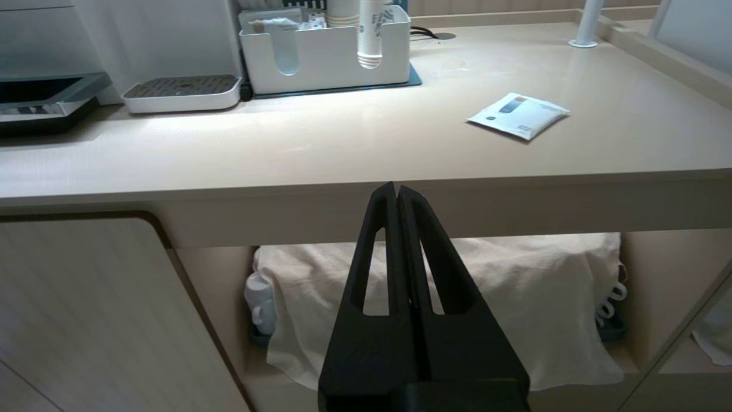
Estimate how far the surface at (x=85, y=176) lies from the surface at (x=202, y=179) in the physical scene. That's roughly 0.16 m.
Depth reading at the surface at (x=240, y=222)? About 0.50 m.
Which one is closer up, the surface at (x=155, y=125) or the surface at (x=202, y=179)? That would be the surface at (x=202, y=179).
